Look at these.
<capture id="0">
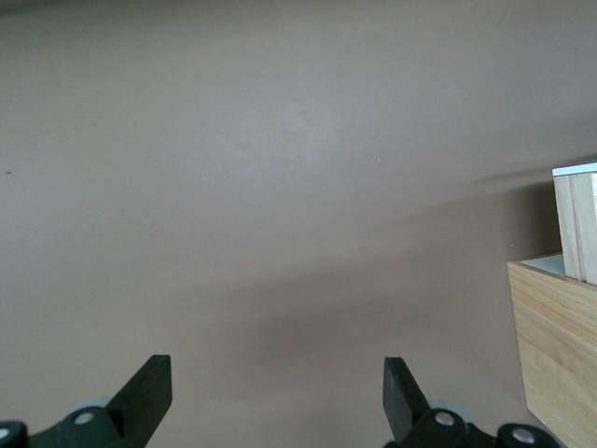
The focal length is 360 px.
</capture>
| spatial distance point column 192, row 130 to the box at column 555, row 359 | 62 centimeters. |
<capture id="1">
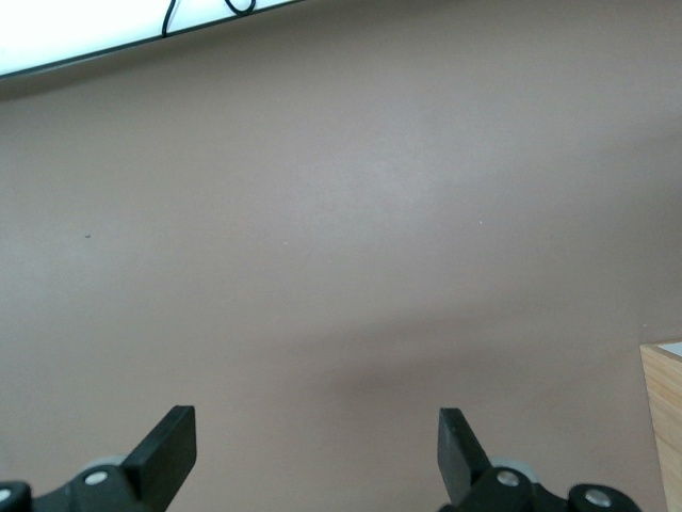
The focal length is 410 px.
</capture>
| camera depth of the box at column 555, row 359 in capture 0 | 50 centimeters. |
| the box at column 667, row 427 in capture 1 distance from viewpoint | 52 centimeters. |
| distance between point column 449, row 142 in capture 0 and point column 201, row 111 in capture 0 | 39 centimeters. |
